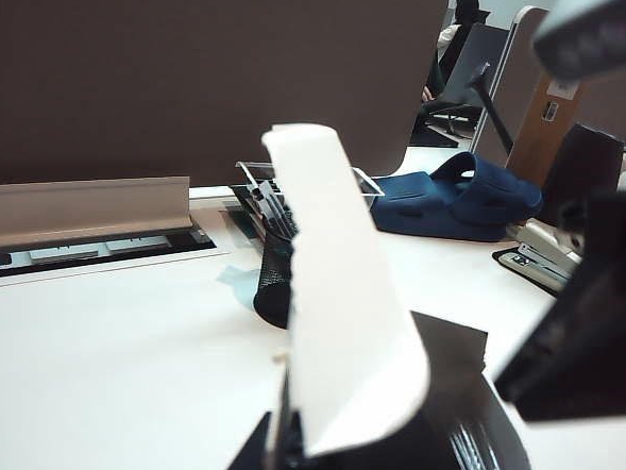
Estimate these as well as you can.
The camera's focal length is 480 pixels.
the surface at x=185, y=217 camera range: 663 mm
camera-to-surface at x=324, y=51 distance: 700 mm
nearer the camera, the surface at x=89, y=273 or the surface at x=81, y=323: The surface at x=81, y=323
